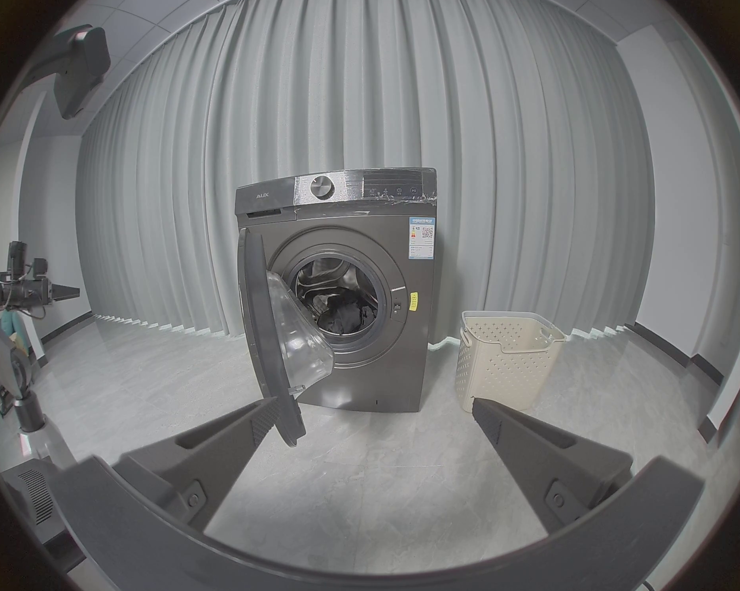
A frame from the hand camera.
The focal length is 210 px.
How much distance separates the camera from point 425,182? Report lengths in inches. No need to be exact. roughly 18in
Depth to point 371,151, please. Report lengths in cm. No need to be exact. roughly 87cm
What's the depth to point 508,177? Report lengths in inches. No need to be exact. roughly 34in
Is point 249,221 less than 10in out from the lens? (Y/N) N
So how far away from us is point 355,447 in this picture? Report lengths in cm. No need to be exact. roughly 60cm
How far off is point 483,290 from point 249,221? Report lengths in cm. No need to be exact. roughly 115cm
